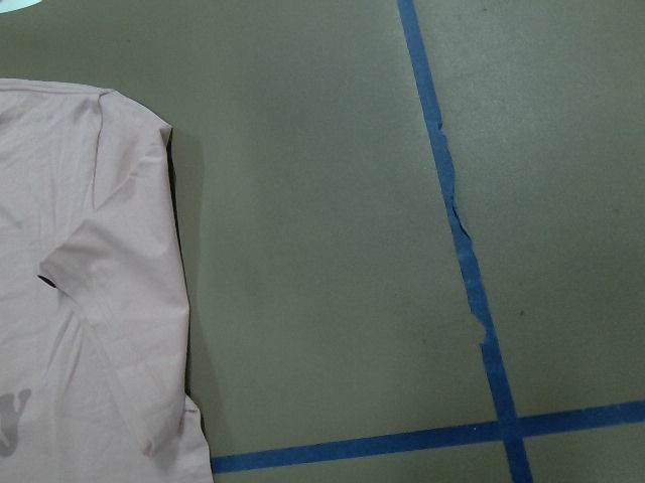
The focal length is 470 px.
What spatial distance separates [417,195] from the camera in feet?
0.931

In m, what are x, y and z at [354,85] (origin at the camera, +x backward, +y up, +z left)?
(-0.311, 0.103, -0.020)

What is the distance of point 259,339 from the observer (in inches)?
11.68

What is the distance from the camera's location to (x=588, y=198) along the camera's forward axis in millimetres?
255

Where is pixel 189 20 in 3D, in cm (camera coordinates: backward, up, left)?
(-36.3, 17.1, 10.4)

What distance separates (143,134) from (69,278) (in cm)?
12.0

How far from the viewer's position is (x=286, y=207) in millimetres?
309

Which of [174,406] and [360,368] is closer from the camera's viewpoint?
[360,368]

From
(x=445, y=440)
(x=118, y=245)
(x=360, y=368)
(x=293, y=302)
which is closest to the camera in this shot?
(x=445, y=440)

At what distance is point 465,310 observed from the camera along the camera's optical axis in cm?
26.4

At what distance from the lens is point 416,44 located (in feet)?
0.992

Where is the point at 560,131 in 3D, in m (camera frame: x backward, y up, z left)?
(-0.266, 0.062, -0.135)

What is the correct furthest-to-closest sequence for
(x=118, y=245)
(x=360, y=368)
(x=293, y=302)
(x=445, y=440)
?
1. (x=118, y=245)
2. (x=293, y=302)
3. (x=360, y=368)
4. (x=445, y=440)

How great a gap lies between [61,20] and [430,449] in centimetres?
44.7

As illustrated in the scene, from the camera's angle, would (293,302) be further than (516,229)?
Yes

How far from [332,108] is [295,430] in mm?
207

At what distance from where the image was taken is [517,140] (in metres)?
0.272

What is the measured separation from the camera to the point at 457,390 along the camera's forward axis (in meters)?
0.257

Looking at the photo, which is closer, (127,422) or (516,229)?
(516,229)

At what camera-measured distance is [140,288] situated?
0.325 metres

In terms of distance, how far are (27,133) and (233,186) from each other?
206 mm

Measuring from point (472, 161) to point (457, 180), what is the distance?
14 mm

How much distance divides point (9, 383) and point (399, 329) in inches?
11.65
